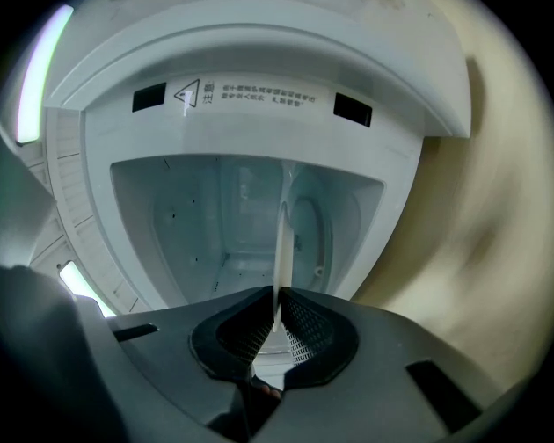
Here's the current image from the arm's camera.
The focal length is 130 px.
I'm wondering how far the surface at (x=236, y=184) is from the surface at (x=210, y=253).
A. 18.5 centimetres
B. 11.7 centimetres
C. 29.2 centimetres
A. 18.5 centimetres
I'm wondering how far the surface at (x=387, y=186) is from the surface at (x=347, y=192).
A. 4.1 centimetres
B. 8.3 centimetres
A. 4.1 centimetres
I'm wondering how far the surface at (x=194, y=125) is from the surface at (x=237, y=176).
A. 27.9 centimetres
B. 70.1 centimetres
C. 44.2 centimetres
A. 27.9 centimetres
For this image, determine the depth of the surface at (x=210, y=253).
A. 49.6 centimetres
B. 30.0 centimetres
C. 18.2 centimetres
B. 30.0 centimetres
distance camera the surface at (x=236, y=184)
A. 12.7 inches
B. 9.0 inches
A. 12.7 inches
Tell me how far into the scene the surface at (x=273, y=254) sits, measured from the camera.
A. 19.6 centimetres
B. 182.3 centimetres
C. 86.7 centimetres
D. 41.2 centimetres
D. 41.2 centimetres
